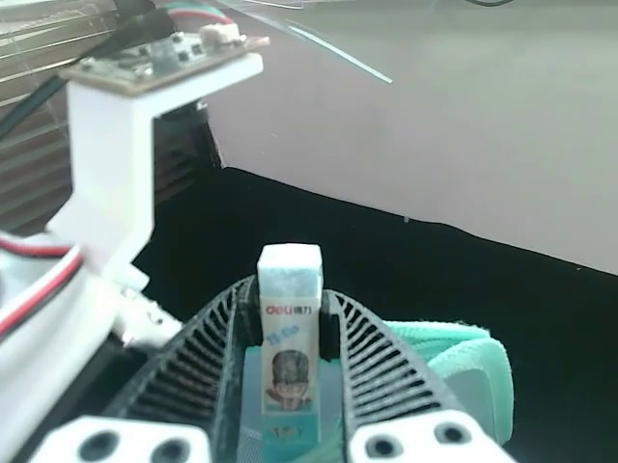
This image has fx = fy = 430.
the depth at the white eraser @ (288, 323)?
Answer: Approximately 133 millimeters.
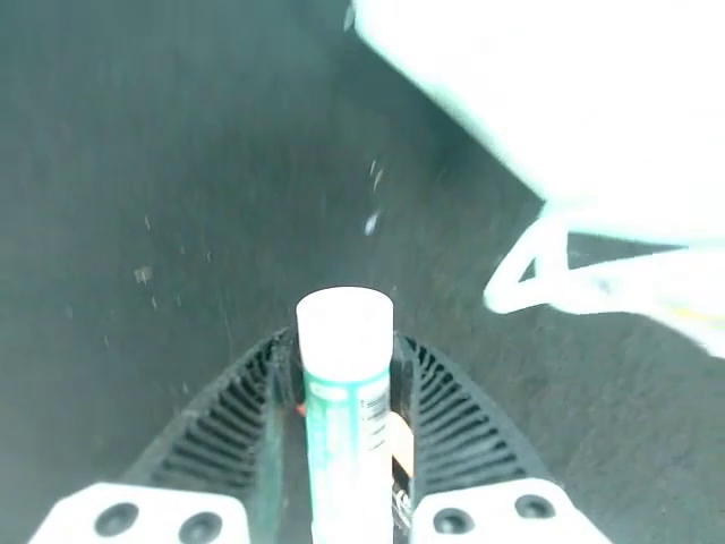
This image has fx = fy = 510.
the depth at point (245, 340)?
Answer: Approximately 204 millimeters.
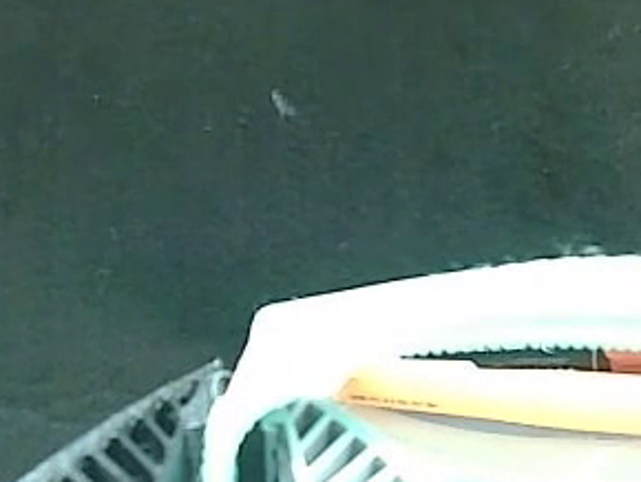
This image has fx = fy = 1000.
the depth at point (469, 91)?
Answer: Approximately 231 millimeters.
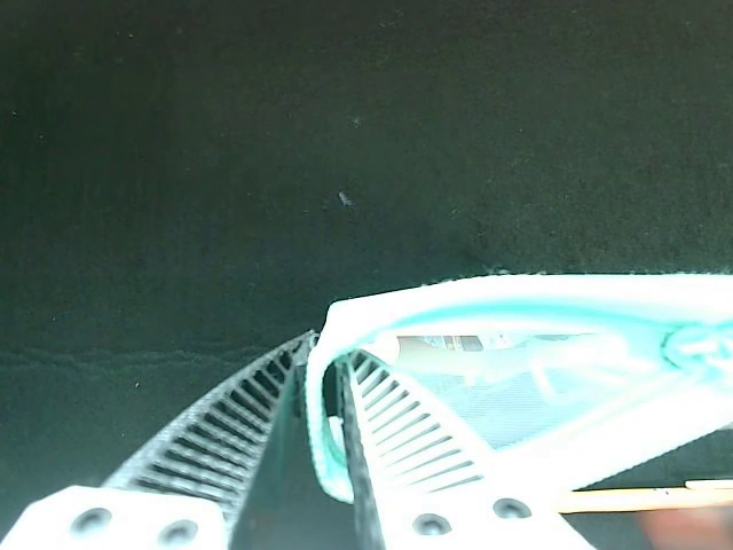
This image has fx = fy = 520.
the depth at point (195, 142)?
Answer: Approximately 277 millimeters.
